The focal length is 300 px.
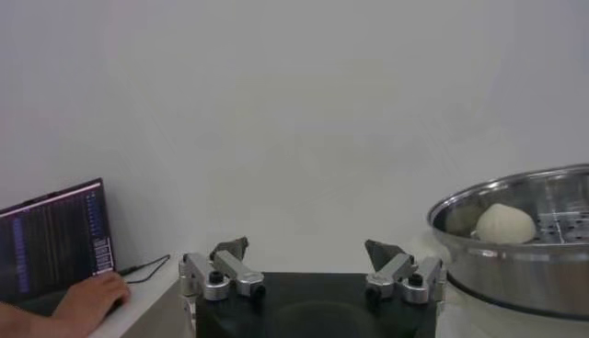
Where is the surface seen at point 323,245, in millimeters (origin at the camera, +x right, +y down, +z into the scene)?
(67, 182, 732)

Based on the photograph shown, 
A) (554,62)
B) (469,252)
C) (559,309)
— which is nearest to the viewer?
(559,309)

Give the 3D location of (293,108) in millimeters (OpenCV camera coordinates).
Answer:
(-7, -145, 714)

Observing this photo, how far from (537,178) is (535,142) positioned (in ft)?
0.760

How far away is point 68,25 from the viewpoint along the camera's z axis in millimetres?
756

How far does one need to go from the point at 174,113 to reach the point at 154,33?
201 mm

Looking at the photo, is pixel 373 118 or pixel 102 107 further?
pixel 102 107

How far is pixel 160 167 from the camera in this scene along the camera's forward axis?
2.496 feet

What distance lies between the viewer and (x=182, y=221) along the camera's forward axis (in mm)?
765

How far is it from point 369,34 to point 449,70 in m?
0.195

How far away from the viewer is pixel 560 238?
41.9cm

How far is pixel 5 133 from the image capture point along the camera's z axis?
798mm

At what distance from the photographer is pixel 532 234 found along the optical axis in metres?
0.438

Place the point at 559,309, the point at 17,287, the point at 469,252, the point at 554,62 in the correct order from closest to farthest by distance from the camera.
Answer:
the point at 559,309, the point at 469,252, the point at 554,62, the point at 17,287

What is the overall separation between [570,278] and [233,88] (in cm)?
67.2

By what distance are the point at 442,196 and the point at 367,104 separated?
27.2cm

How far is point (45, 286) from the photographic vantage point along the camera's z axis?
72.2 centimetres

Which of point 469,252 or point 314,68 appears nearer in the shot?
point 469,252

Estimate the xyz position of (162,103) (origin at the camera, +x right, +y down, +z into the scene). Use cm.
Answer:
(-33.1, -16.6, 74.7)

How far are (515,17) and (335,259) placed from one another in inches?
26.10

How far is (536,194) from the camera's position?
48.2cm

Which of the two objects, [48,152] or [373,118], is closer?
[373,118]

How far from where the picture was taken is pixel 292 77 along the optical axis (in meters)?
0.709
